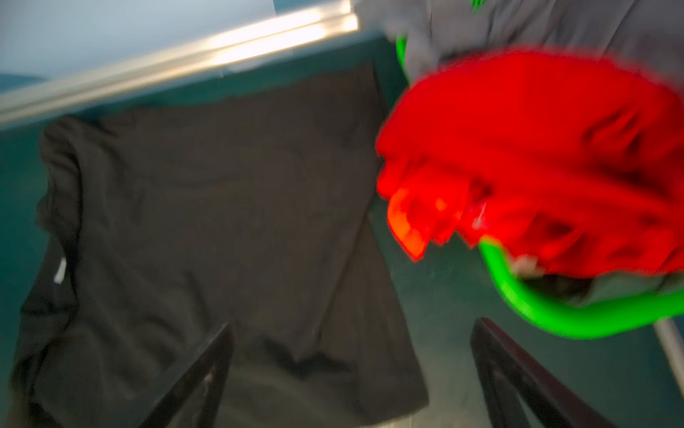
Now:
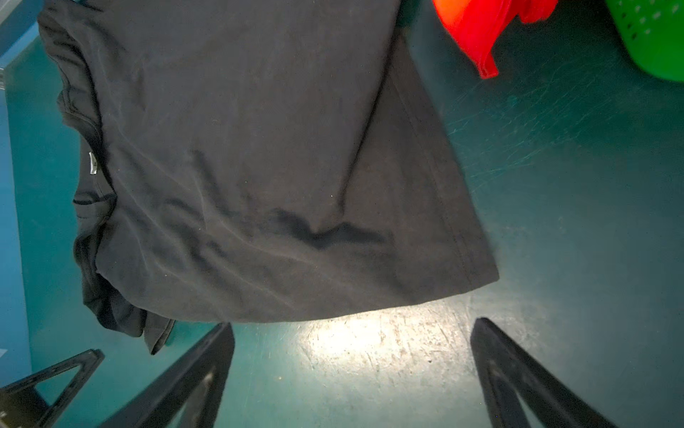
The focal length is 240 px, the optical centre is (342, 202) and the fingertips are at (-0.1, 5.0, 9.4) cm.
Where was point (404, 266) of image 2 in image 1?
[365, 393]
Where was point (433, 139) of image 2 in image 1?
[386, 292]
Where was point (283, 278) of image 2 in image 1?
[263, 405]
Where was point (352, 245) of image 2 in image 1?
[326, 375]
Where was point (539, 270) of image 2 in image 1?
[454, 399]
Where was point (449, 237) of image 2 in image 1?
[397, 370]
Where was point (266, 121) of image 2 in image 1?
[261, 259]
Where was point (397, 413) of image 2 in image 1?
out of view
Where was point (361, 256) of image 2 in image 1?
[333, 385]
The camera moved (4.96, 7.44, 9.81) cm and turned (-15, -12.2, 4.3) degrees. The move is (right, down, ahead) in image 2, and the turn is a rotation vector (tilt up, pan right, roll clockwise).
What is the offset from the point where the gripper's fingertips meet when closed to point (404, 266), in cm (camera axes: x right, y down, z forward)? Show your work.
Same point in image 1: (365, 393)
Lens distortion: small, but non-square pixels can throw off triangulation
Estimated depth ≈ 21.9 cm
Right of the camera ≈ 5.7 cm
Down from the camera ≈ 5.5 cm
From the fingertips = (right, down, depth) − fingertips = (5.7, 5.5, 21.9) − (-0.1, 5.0, 9.4) = (5.8, 0.5, 12.5) cm
Would closing now pinch that exact spot? no
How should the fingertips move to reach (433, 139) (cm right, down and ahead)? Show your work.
Same point in image 1: (386, 292)
Lens distortion: small, but non-square pixels can throw off triangulation
Estimated depth ≈ 21.2 cm
Right of the camera ≈ 8.0 cm
Down from the camera ≈ -5.2 cm
From the fingertips = (right, down, depth) − fingertips = (8.0, -5.2, 21.2) − (-0.1, 5.0, 9.4) = (8.1, -10.2, 11.8) cm
Would closing now pinch that exact spot? no
